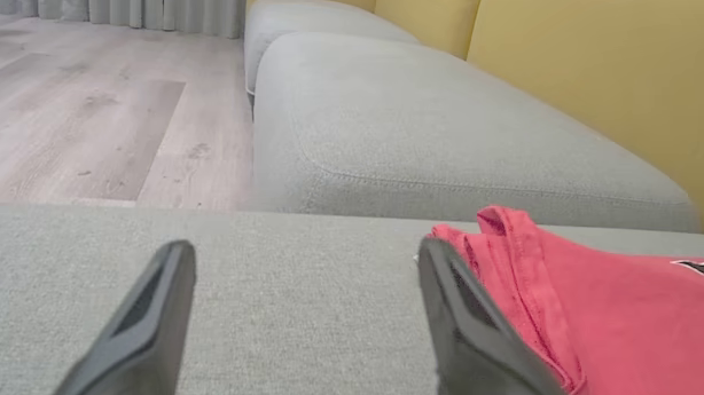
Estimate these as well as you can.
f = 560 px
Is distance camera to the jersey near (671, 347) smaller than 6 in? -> no
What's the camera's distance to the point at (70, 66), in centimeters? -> about 222.1 cm
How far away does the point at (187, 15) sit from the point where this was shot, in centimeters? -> about 338.4 cm
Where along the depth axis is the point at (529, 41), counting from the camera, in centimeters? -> about 133.6 cm
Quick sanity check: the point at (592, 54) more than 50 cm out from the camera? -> yes
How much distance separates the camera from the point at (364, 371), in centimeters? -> about 25.9 cm
